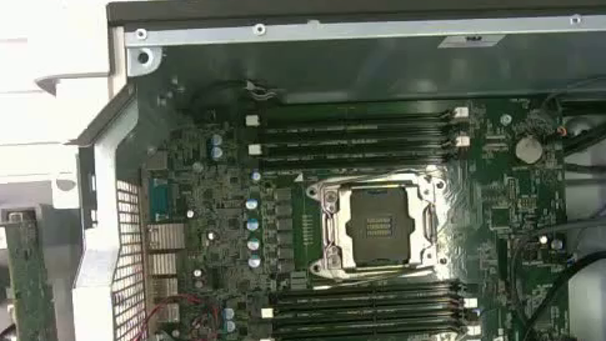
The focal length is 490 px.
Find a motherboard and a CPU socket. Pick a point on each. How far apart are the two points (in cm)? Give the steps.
Motherboard: at (330, 241), depth ~ 35.5 cm
CPU socket: at (377, 225), depth ~ 35.8 cm
Gap across the image ~ 3.7 cm
Depth gap = 35.8 - 35.5 = 0.3 cm
Straight-line distance = sqrt(gap across the image**2 + depth gap**2) = sqrt(3.7**2 + 0.3**2) = 3.7 cm
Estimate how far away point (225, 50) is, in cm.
21.9
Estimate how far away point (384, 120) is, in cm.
35.6
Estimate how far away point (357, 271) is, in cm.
35.8
